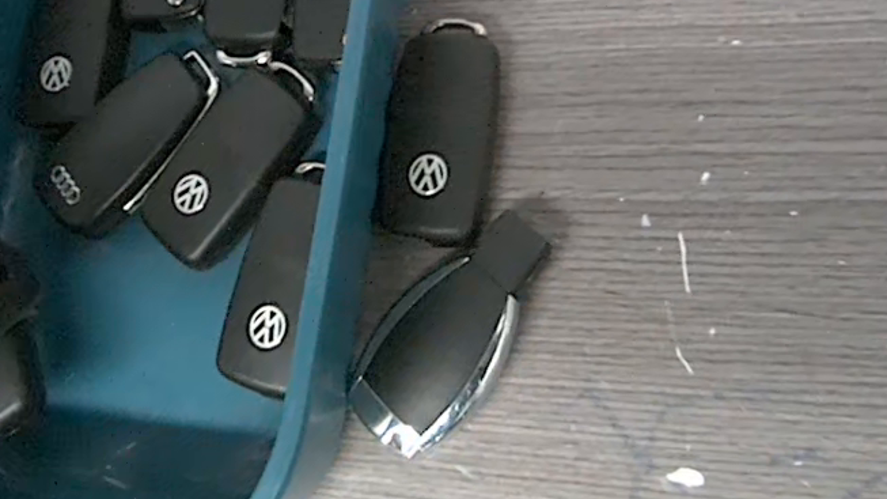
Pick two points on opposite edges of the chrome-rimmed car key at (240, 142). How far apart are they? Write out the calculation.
Physical span ~ 6.8 cm
Edges: (176, 255), (286, 64)
Span in the image = sqrt((286 - 176)**2 + (255 - 64)**2) = 220 px
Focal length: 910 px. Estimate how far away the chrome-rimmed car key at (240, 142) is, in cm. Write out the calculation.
Depth = focal length * physical span / span in the image = 910 * 6.8 / 220 = 28.1 cm
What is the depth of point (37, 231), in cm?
32.9
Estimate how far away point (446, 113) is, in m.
0.286
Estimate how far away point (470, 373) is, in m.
0.265
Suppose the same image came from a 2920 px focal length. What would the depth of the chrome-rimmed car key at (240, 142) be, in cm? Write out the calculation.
Depth = focal length * physical span / span in the image = 2920 * 6.8 / 220 = 90.3 cm
